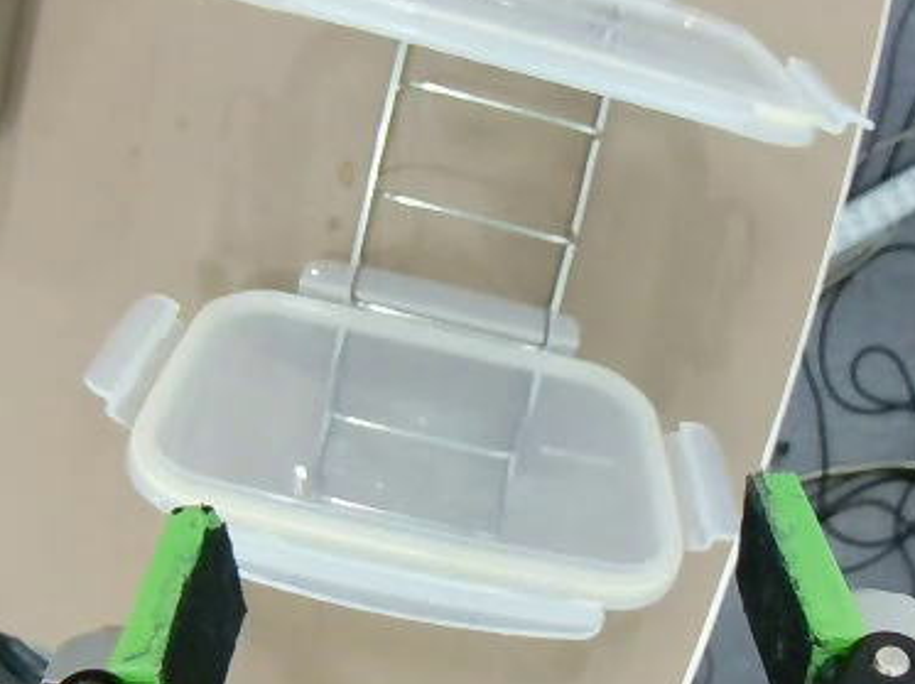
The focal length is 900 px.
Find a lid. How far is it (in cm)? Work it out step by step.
Pixel: (356, 435)
Edge pixels: (143, 403), (677, 520)
Span in the image = √((677 - 143)² + (520 - 403)²) = 547 px
True span ≈ 18.5 cm
Depth = focal length · true span / span in the image = 900 · 18.5 / 547 = 30.4 cm
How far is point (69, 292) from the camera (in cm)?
38.8
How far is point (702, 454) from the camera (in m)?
0.346
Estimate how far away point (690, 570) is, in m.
0.434
